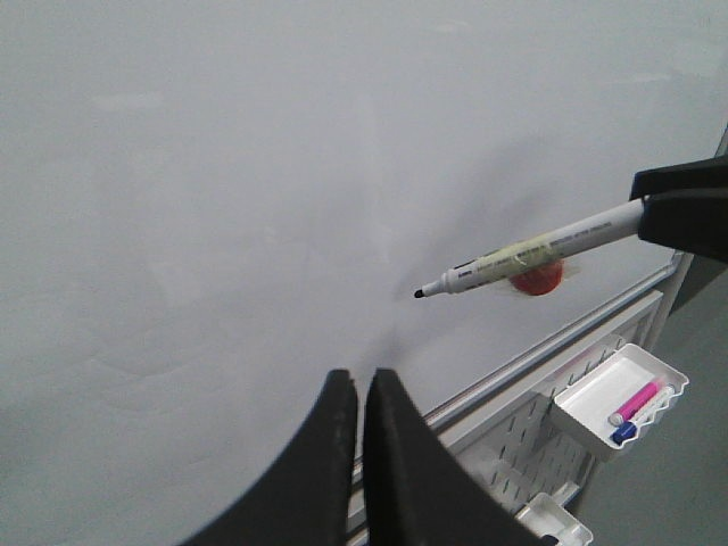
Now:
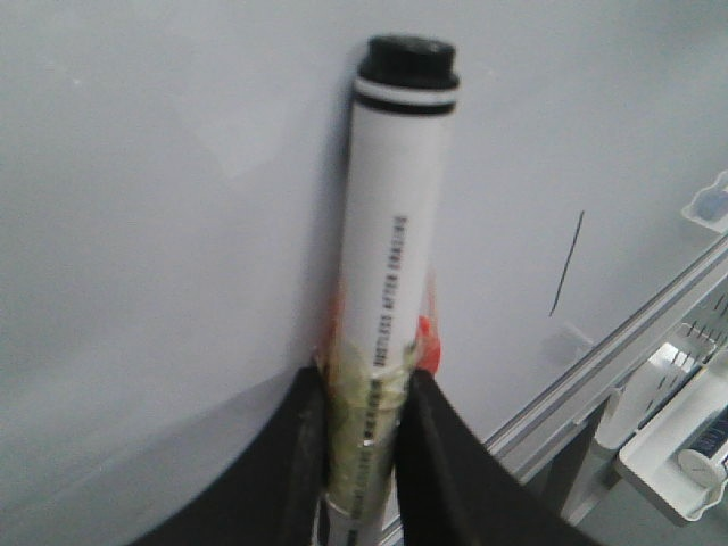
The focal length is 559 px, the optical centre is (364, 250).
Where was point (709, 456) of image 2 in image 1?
out of view
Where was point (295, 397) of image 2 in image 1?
on the gripper
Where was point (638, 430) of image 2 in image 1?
out of view
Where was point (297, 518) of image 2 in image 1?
on the gripper
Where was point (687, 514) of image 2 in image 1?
out of view
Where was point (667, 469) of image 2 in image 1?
out of view
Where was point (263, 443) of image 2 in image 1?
on the gripper
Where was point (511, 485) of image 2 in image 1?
on the gripper
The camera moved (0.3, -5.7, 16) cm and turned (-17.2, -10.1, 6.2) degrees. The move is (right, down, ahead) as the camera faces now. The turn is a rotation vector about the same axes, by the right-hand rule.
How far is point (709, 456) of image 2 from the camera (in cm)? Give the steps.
Match in image 1: out of view, so can't triangulate
Estimated depth ≈ 58.6 cm
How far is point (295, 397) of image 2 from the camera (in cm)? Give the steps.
Match in image 1: it moves with the camera, so can't triangulate
Estimated depth ≈ 9.8 cm
